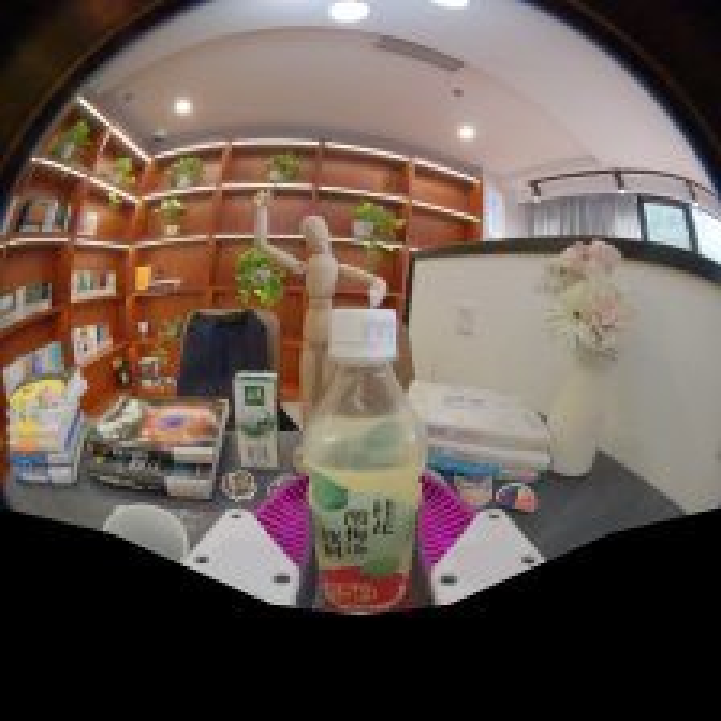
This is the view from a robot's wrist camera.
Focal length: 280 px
Along the camera's viewing axis, the surface at x=294, y=352 is 229cm out.
The surface at x=458, y=230 is at a depth of 241cm.
The distance between the lens and the surface at x=143, y=304 is 191cm.
The straight-line distance between the surface at x=294, y=352 and the surface at x=497, y=168 is 267cm.
Along the camera's viewing axis, the surface at x=497, y=168 is 208cm out.
